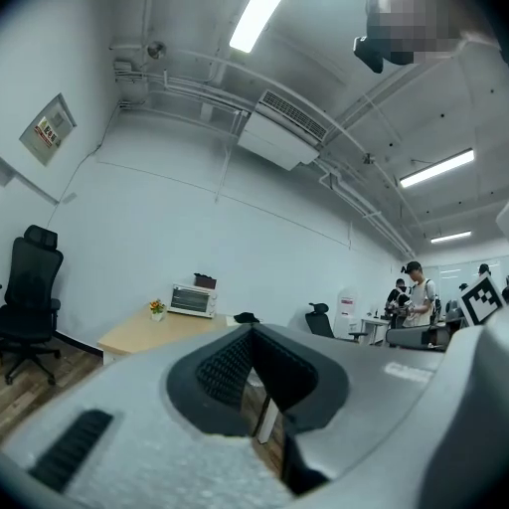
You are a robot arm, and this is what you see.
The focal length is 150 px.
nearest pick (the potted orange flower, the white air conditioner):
The potted orange flower
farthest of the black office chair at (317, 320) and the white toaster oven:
The black office chair
